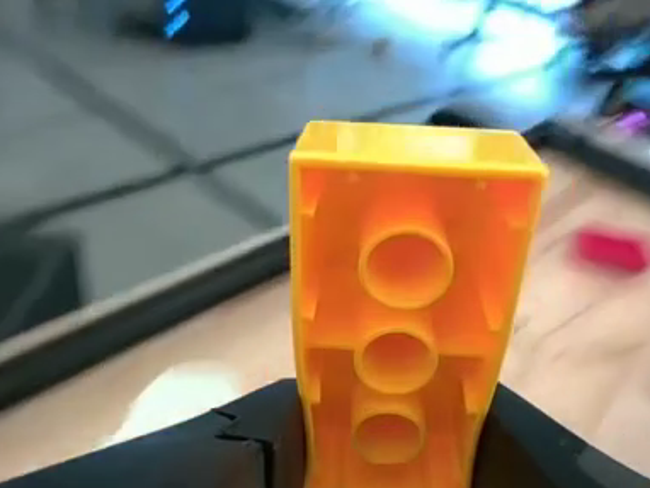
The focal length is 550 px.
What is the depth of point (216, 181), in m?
2.14
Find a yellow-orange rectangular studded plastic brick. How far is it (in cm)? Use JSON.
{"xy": [416, 196], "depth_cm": 7.2}
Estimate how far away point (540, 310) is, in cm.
43.5
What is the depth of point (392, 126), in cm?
8.3
